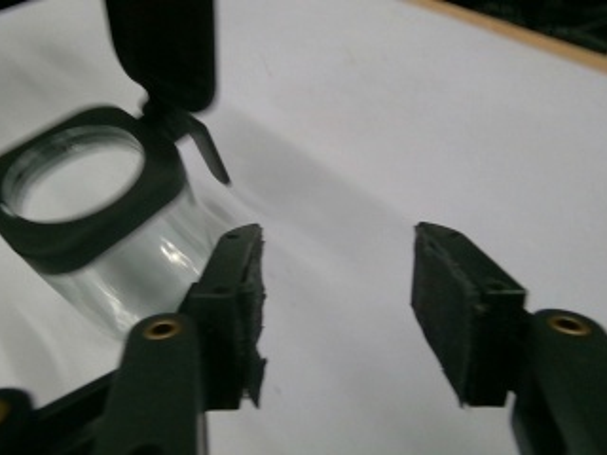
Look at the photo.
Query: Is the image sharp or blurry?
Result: Somewhat blurry
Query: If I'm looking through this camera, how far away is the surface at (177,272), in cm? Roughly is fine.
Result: 23 cm
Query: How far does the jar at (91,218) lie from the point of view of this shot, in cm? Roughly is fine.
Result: 15 cm
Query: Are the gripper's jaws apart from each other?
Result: Yes, there is a gap between the jaws.
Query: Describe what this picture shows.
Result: A clear container with an open black flip-top lid stands on a white surface beside the black jaws of a gripper.
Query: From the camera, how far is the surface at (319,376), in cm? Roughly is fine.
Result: 19 cm
